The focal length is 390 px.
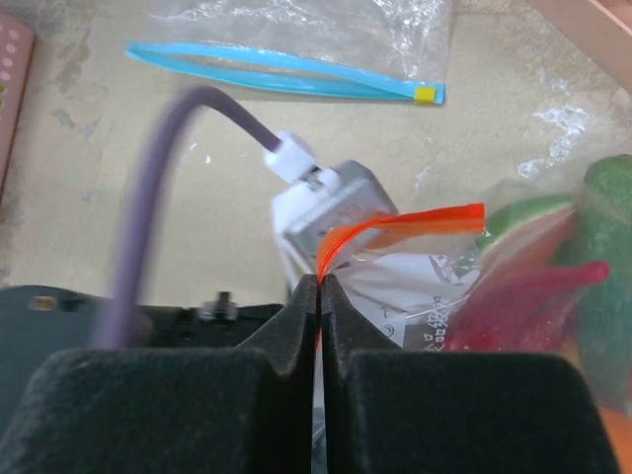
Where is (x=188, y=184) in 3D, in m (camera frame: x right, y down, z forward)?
(-0.123, -0.053, 0.355)

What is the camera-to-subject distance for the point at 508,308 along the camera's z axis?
0.801 feet

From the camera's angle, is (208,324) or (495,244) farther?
(495,244)

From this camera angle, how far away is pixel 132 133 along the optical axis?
14.92 inches

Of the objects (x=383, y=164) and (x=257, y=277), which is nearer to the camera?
(x=383, y=164)

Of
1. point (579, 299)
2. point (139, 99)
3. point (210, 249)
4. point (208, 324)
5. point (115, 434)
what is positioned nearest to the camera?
point (115, 434)

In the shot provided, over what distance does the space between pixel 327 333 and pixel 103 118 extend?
0.405m

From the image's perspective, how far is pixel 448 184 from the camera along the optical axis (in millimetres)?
279

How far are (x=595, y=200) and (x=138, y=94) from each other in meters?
0.395

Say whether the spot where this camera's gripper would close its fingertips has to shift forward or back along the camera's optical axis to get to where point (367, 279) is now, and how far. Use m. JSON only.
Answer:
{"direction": "forward", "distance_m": 0.028}

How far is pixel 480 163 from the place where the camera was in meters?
0.272

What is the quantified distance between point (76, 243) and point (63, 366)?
43.5 centimetres

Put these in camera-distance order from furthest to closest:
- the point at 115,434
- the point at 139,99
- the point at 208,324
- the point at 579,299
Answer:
1. the point at 139,99
2. the point at 579,299
3. the point at 208,324
4. the point at 115,434

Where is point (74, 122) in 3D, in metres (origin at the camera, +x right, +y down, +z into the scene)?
(-0.263, -0.127, 0.406)

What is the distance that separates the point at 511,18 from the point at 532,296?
193 mm

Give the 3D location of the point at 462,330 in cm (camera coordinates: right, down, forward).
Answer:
(8.9, 5.6, 24.6)

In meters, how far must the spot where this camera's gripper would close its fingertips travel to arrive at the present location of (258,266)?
0.187

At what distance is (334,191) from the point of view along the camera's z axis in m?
0.155

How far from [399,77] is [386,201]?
17.2 cm

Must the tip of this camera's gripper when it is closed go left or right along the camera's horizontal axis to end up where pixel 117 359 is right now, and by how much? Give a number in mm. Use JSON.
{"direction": "left", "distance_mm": 17}

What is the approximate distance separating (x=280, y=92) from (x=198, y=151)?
0.305ft

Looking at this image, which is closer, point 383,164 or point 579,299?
point 579,299

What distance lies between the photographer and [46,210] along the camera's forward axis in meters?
0.416

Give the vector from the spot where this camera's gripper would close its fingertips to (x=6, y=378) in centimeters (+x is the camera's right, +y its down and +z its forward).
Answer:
(-7.8, 1.8, -5.3)

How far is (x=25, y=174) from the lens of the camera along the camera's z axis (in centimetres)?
42.9

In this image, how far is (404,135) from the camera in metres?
0.291

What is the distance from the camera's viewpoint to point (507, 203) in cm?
26.3
